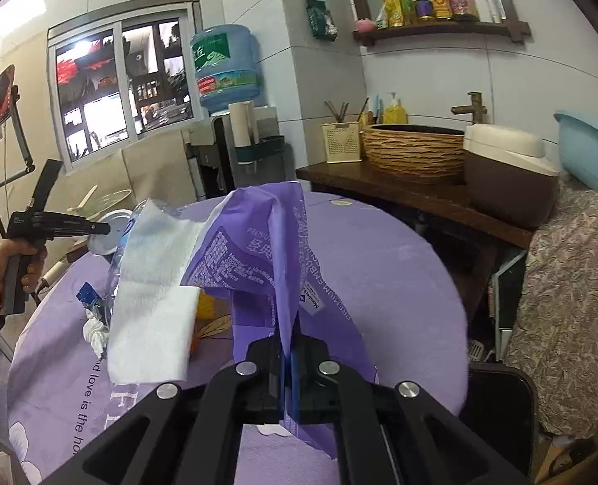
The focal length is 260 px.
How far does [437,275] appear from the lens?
29.5cm

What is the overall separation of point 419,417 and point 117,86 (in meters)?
1.422

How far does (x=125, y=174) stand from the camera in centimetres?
93.6

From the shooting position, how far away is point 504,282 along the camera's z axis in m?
0.449

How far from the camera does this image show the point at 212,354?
0.767ft

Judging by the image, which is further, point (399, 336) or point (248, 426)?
point (399, 336)

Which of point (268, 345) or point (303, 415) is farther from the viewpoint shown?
point (268, 345)

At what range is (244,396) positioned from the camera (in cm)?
6.6

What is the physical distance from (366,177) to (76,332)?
79.7cm

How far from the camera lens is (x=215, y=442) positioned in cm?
4.3

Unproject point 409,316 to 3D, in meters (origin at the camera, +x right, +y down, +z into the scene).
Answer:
(0.119, 0.078, 0.246)

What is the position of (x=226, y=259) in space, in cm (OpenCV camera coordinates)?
(-3.4, 0.8, 11.5)

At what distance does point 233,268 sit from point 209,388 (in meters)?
0.063

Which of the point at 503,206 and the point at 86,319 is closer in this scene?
the point at 86,319

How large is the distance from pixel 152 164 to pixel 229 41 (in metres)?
0.654

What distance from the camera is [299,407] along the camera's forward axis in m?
0.063

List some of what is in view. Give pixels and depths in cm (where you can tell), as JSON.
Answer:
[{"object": "brown cooker", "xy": [506, 174]}, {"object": "bowl", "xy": [110, 235], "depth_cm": 32.9}, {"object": "purple plastic wrapper", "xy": [274, 249]}, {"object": "white paper towel", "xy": [154, 295]}]

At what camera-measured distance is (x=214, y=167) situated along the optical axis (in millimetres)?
993
